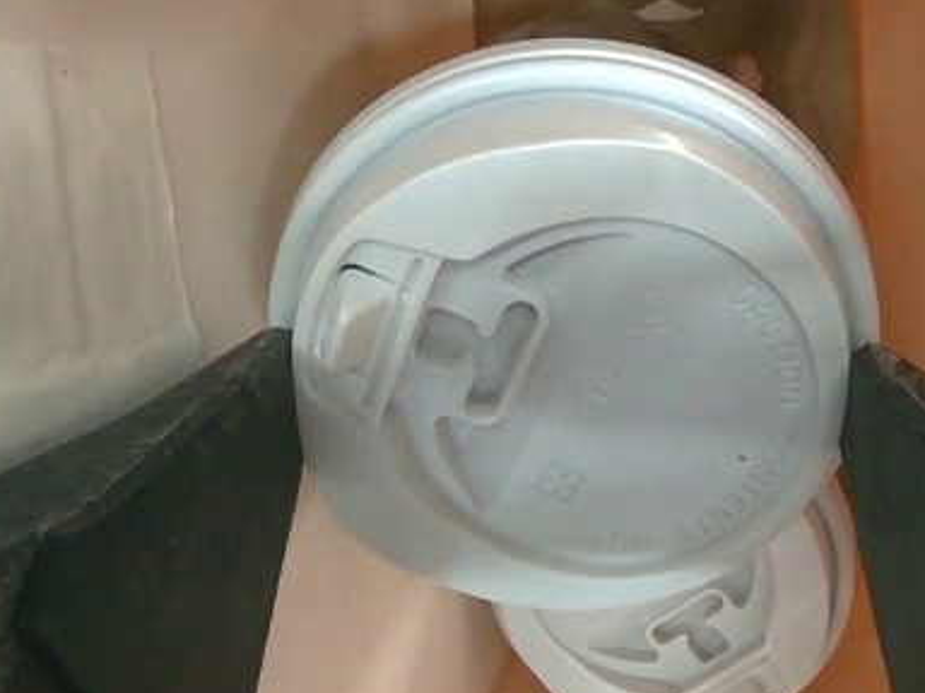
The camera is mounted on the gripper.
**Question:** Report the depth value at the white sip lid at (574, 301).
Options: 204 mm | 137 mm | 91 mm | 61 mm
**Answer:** 137 mm

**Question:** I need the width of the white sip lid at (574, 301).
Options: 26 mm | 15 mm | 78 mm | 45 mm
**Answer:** 78 mm

